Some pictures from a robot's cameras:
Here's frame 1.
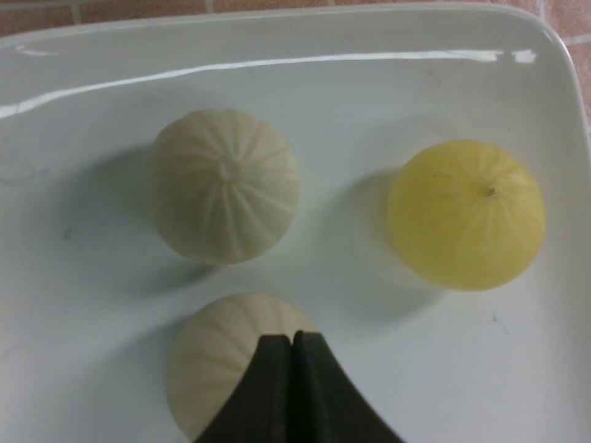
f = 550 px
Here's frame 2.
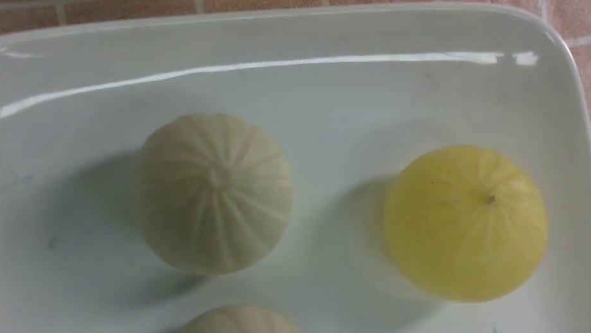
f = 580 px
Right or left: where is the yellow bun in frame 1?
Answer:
right
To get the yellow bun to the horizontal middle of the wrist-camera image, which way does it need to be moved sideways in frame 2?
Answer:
left
